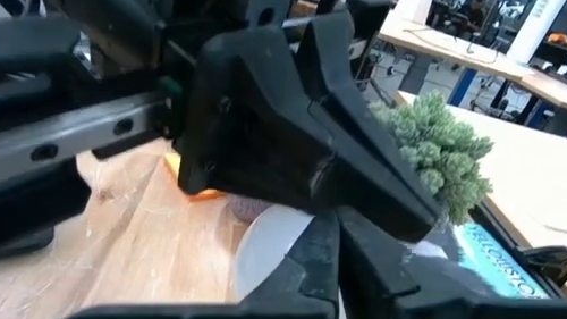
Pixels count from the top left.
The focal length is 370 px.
Operator: How far from the camera would you say the surface at (104,192) is?
Robot: 34.2 cm
Operator: How far from the camera would you say the surface at (335,69) is?
Robot: 13.2 cm
Operator: How far is the surface at (442,44) from the surface at (42,200)?
Robot: 225.3 cm
Operator: When you look at this photo, can you tell me which of the two, the surface at (316,25) or the surface at (415,42), is positioned farther away from the camera that took it?
Robot: the surface at (415,42)
Operator: What's the camera depth reading for the surface at (75,65)?
Robot: 9.3 cm
Operator: What's the depth to the surface at (42,200)?
Robot: 11.1 cm
Operator: What is the depth value of the surface at (442,44)?
Robot: 203.7 cm
Operator: How far is the surface at (316,25) away from the surface at (75,65)?
Robot: 7.6 cm
